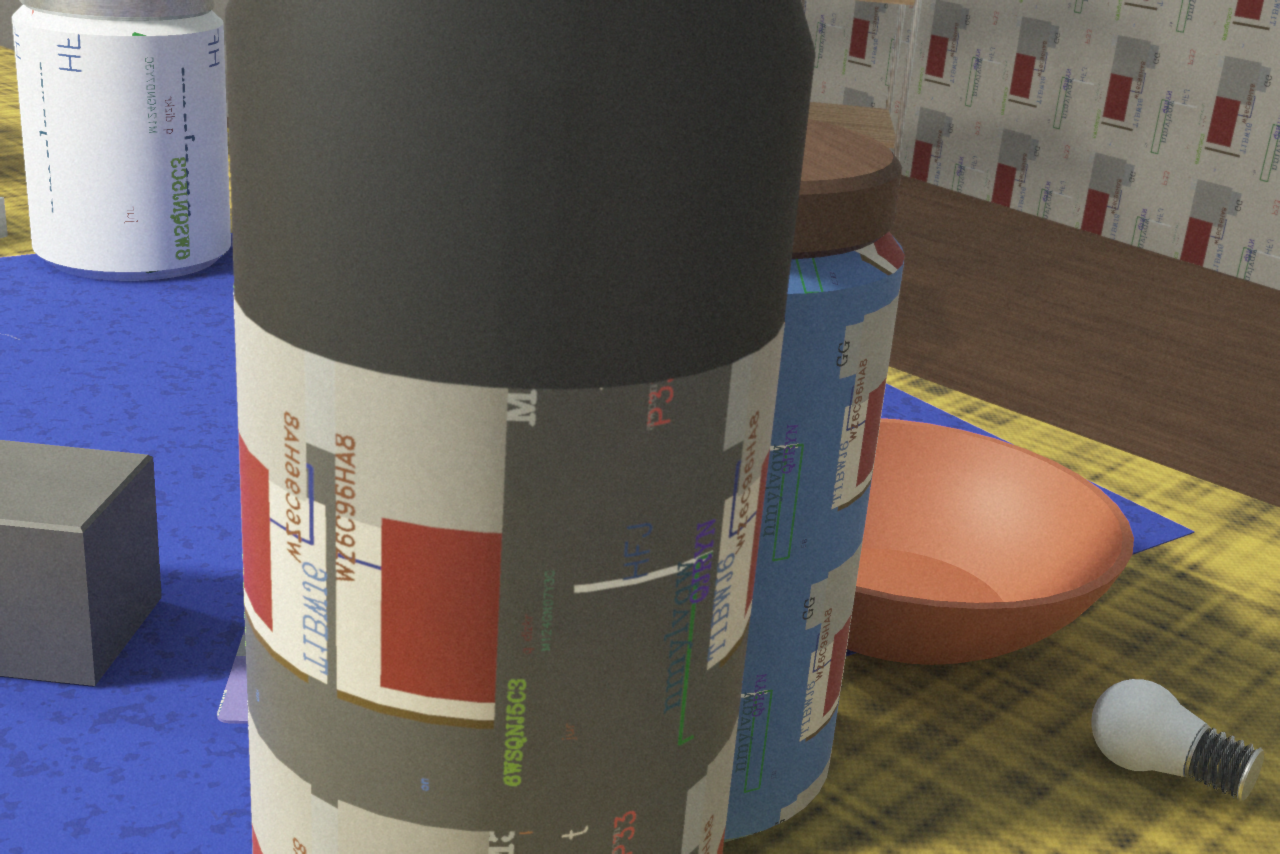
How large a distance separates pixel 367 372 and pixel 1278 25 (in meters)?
3.29

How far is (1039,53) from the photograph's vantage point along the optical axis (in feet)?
11.55

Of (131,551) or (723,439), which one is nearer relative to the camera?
(723,439)

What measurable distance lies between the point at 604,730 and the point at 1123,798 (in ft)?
0.69

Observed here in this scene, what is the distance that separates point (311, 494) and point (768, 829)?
18.8 cm

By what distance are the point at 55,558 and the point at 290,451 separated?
19.6 centimetres

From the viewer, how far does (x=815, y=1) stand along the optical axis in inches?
158.56

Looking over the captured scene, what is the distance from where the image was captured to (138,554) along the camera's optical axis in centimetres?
39.2

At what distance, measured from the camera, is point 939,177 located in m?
3.82

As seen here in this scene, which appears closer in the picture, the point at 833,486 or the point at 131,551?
the point at 833,486

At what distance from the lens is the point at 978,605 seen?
1.214 ft

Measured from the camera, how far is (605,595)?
0.624ft

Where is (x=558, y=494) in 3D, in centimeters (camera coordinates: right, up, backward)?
(-1.0, -0.8, -18.2)

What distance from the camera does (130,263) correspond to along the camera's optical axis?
2.128 feet

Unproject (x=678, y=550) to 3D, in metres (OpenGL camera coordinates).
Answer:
(0.005, -0.016, -0.194)

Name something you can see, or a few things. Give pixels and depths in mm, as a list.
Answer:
- bulb [1170, 739]: 360 mm

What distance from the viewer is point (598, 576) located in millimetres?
189

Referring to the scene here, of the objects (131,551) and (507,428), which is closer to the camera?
(507,428)
